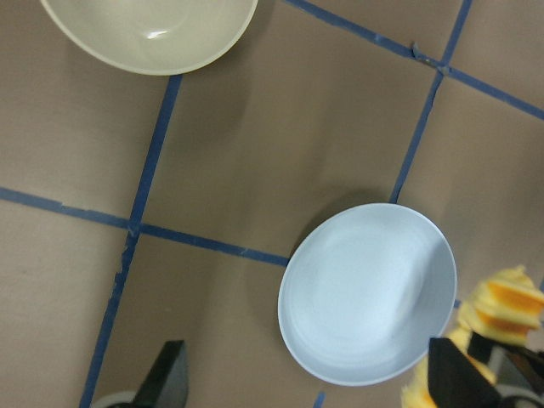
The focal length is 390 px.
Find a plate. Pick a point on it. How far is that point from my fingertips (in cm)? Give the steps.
Where the fingertips would meet: at (304, 346), depth ≈ 16.0 cm
Plate: at (366, 297), depth ≈ 43.1 cm
Ahead = object depth − fingertip depth = 43.1 − 16.0 = 27.1 cm
Right of the fingertips ≈ 8.9 cm
Down from the fingertips ≈ 4.3 cm
Total distance = √(ahead² + right² + down²) = √(27.1² + 8.9² + 4.3²) = 28.8 cm
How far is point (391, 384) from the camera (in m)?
0.464
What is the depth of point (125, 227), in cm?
35.7
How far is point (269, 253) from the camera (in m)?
0.396
